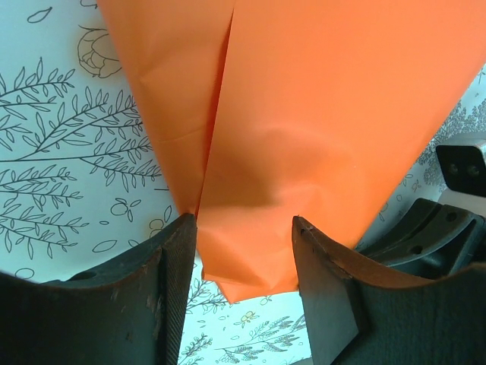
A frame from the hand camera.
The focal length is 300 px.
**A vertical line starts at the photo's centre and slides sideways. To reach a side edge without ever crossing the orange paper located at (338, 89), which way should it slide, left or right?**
left

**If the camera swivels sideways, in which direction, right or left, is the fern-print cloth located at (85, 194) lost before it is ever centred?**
right

